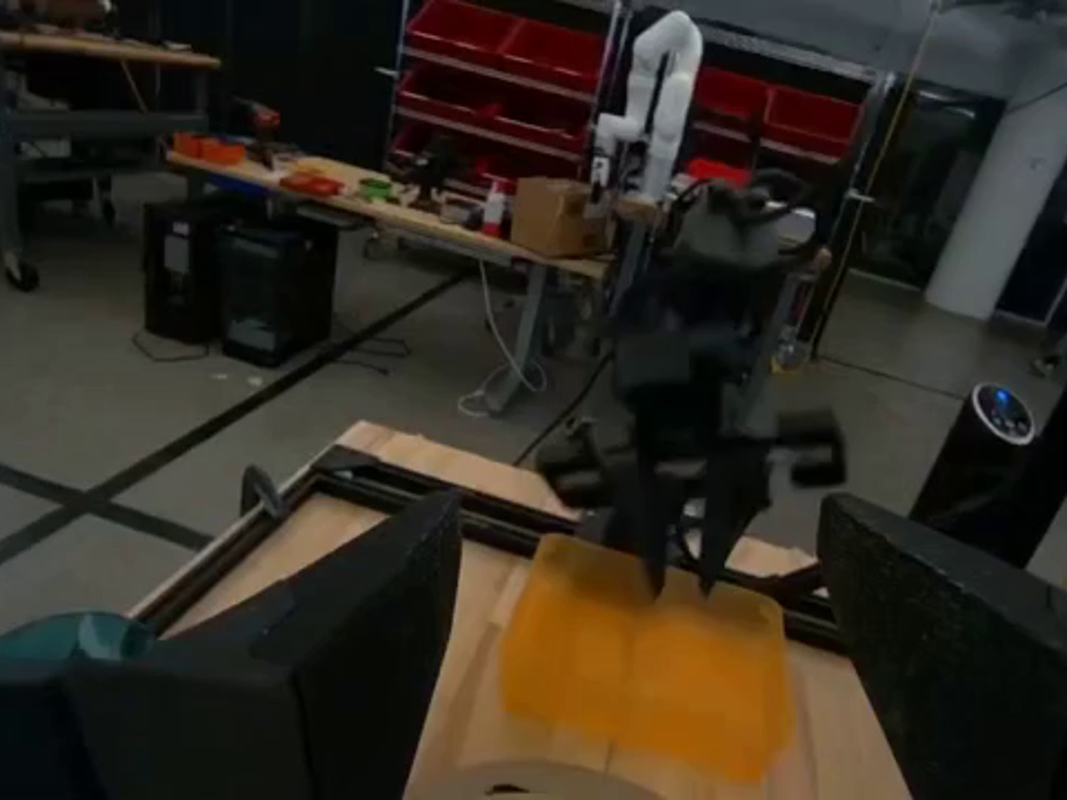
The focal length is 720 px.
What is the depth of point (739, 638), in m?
0.72
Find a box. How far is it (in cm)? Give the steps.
Pixel: (554, 232)
Opposite edges: (559, 181), (559, 256)
Size in the image = 256 - 181 = 75 px
True size ≈ 28.9 cm
Depth = focal length * true size / size in the image = 720 * 28.9 / 75 = 277.4 cm
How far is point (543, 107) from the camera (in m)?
4.53
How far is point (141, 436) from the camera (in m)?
2.41
